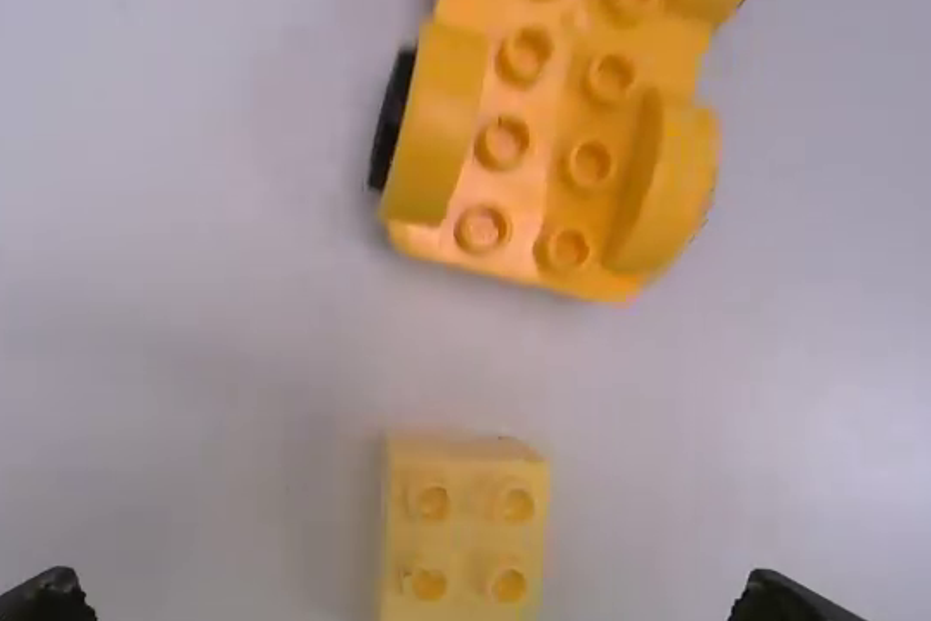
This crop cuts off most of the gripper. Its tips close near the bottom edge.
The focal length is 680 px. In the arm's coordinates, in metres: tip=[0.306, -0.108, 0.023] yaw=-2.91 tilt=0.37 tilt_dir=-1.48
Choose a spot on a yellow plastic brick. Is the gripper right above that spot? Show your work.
Yellow plastic brick: pixel (466, 499)
Where the gripper would land: (398, 525)
Gap right in the picture: about 0.013 m
Gap up in the picture: about 0.004 m
Picture right, in the arm's axes = (cos(yaw), sin(yaw)) = (cos(-2.91), sin(-2.91)) = (-0.973, -0.230)
Picture up, in the arm's axes = (-sin(yaw), cos(yaw)) = (0.230, -0.973)
Move = gap right * picture right + gap up * picture up = 0.013 * (-0.973, -0.230) + 0.004 * (0.230, -0.973) = (-0.012, -0.007) m
New position = tip + move = (0.306, -0.108) + (-0.012, -0.007) = (0.294, -0.115) m
Length of the move = sqrt((-0.012)^2 + (-0.007)^2) = 0.014 m
Lined up (within 0.02 m)? 0.014 < 0.02, so yes
